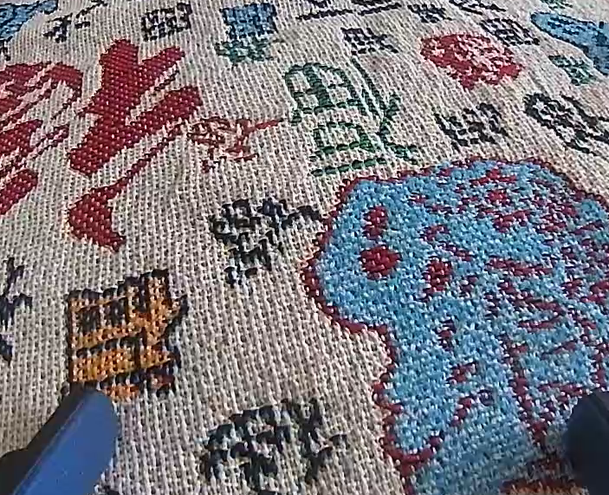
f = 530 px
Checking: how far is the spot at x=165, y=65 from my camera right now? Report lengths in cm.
20.3 cm
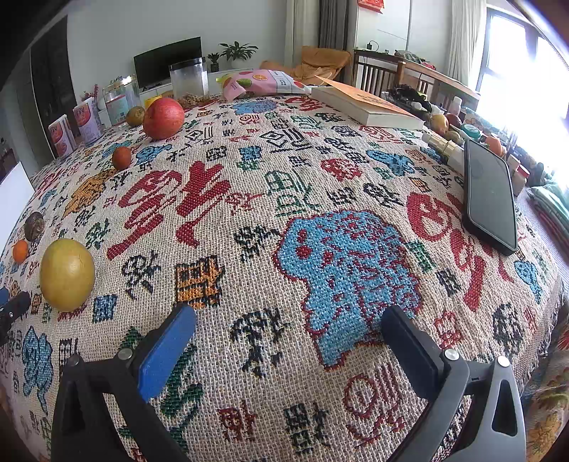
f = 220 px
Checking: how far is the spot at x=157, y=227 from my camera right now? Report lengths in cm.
15.1 cm
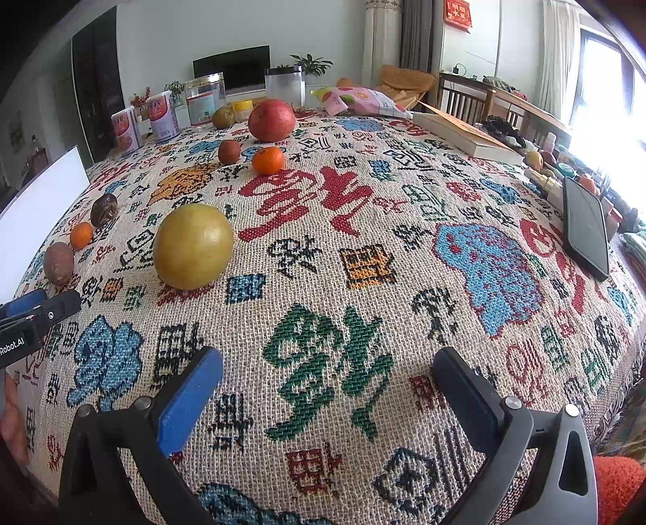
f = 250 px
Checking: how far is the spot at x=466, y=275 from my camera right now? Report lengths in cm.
14.7 cm
